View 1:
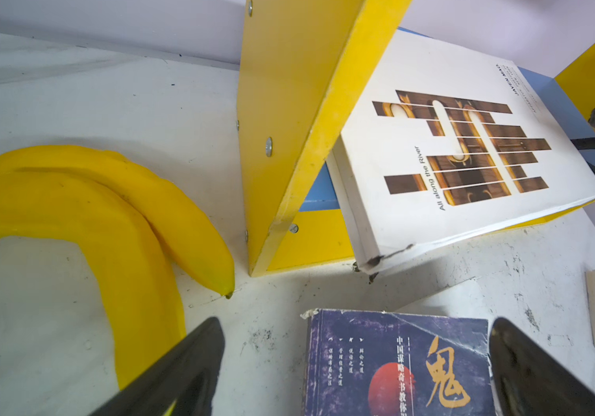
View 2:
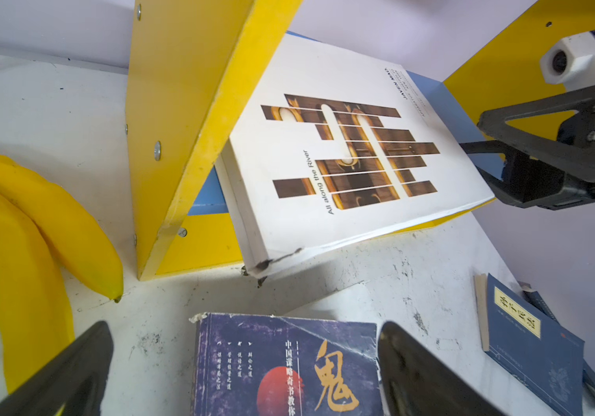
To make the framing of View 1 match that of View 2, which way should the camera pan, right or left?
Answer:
right
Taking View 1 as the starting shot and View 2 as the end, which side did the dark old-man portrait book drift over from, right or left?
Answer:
right
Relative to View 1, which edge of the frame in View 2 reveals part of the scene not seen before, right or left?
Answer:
right
